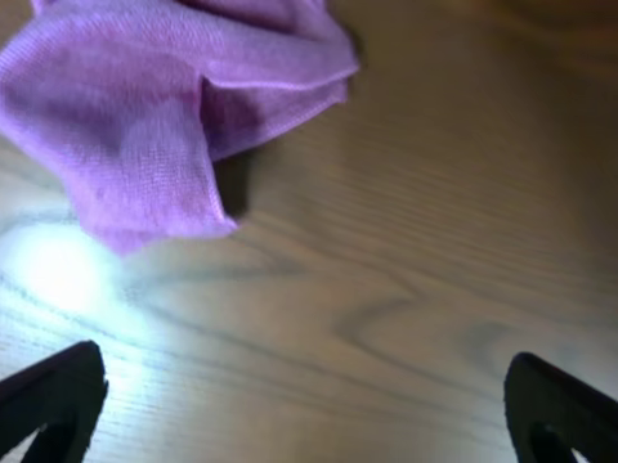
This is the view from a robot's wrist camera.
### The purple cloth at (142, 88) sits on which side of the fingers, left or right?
left

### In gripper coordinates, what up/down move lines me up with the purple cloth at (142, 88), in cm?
4.7 up

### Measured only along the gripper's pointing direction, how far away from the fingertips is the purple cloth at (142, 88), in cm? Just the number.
16.7

